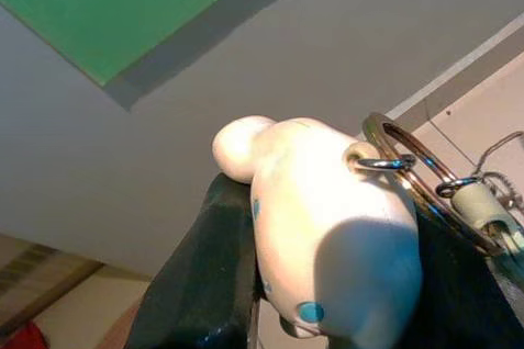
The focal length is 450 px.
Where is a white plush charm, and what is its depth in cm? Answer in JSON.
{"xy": [336, 235], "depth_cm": 6.1}
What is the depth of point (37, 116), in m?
0.54
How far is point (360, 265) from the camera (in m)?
0.06
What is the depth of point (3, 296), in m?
0.97
